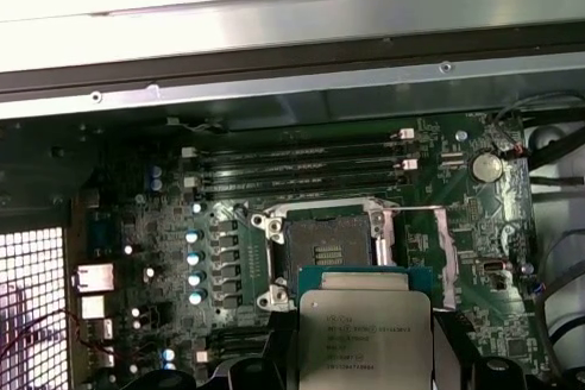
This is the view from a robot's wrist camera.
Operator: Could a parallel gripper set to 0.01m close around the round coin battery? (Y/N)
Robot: N.
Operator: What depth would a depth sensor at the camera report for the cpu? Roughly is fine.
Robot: 0.15m.
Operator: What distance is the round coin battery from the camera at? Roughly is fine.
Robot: 0.32m.
